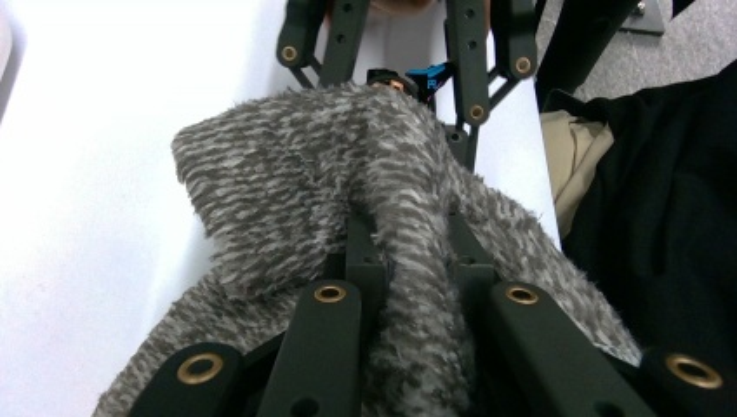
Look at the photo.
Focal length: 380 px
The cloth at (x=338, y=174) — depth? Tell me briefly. The z-distance from the camera to the cloth at (x=338, y=174) is 8.7 centimeters.
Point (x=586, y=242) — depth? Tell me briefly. The z-distance from the camera to point (x=586, y=242) is 27.9 centimeters.
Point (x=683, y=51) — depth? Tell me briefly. The z-distance from the camera to point (x=683, y=51) is 115.2 centimeters.
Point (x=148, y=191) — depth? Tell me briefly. The z-distance from the camera to point (x=148, y=191) is 18.6 centimeters.
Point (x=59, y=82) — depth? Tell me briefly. The z-distance from the camera to point (x=59, y=82) is 20.2 centimeters.
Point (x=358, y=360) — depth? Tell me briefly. The z-distance from the camera to point (x=358, y=360) is 5.3 centimeters.
